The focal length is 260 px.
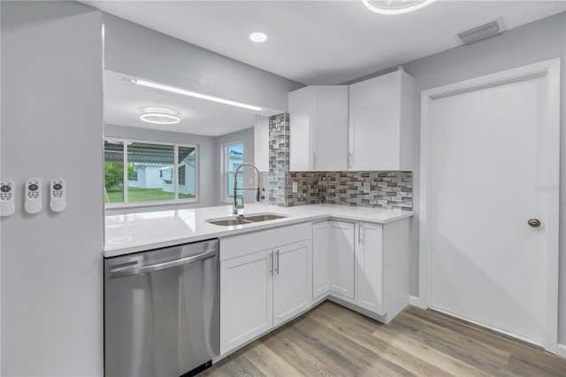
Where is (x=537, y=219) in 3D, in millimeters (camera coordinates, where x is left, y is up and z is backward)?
(-1933, -239, -1982)

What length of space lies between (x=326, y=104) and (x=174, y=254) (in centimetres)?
218

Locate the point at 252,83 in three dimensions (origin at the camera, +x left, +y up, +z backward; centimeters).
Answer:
(31, 108, -268)

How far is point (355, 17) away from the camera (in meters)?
1.87

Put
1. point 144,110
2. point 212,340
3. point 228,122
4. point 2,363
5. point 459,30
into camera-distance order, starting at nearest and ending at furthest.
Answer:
1. point 2,363
2. point 212,340
3. point 459,30
4. point 144,110
5. point 228,122

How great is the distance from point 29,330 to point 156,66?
1.80 metres

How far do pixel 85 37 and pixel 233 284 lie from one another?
1654 mm

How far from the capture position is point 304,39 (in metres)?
2.16

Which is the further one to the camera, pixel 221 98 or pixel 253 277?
pixel 221 98

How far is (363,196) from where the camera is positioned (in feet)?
10.1

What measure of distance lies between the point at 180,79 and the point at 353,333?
8.35 feet

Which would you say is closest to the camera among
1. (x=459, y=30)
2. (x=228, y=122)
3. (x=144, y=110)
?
(x=459, y=30)

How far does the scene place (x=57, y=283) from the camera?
1.25 metres

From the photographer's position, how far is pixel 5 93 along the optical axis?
113 cm

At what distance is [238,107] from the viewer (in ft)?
9.06

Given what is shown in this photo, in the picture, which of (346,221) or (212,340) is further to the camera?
(346,221)

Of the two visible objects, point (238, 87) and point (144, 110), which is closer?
point (238, 87)

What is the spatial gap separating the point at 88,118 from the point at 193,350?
148 centimetres

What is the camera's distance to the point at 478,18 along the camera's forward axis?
190 cm

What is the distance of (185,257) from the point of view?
1.58 metres

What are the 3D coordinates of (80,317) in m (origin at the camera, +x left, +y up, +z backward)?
(1.01, -0.64, -1.30)

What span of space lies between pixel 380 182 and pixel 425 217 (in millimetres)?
587

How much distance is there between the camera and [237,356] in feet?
6.22
